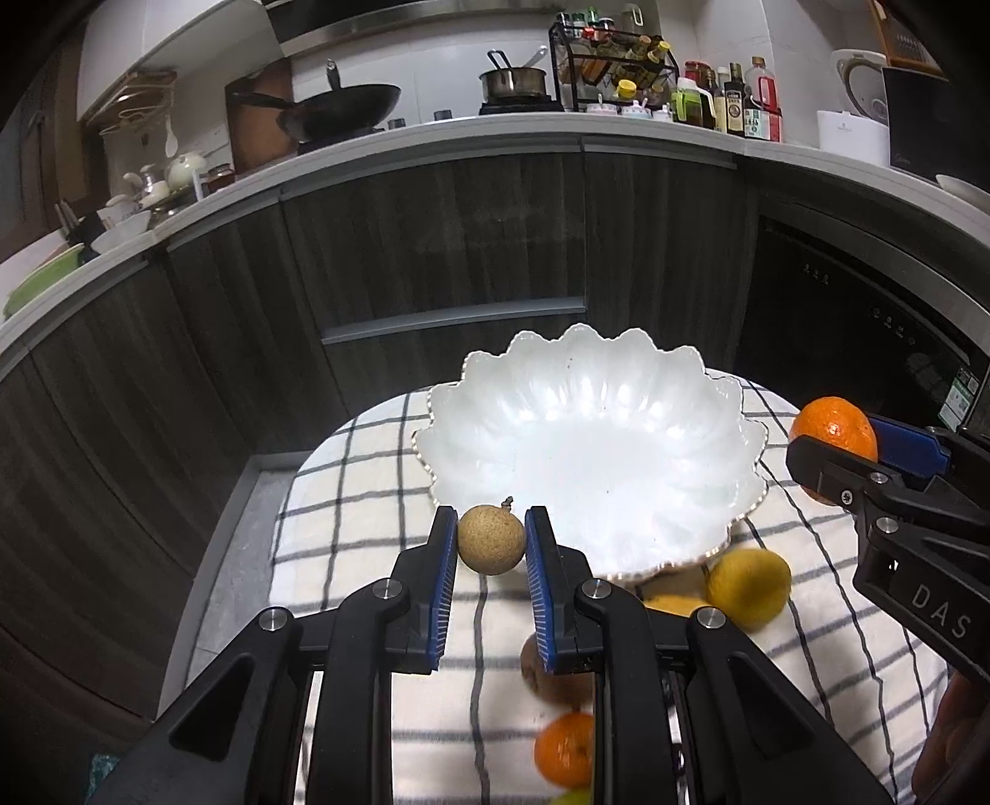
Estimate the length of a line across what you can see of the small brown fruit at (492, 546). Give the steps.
True size: about 2.2 cm
Edge pixels: (482, 505), (499, 574)
Apparent size = sqrt((499 - 482)^2 + (574 - 505)^2) = 71 px
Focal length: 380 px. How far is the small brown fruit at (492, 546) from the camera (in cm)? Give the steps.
Depth = focal length * true size / apparent size = 380 * 2.2 / 71 = 11.8 cm
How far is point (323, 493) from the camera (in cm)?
34.3
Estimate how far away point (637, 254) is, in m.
0.70
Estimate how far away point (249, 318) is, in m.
0.74
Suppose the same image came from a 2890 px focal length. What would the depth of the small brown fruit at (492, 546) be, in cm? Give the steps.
Depth = focal length * true size / apparent size = 2890 * 2.2 / 71 = 89.5 cm
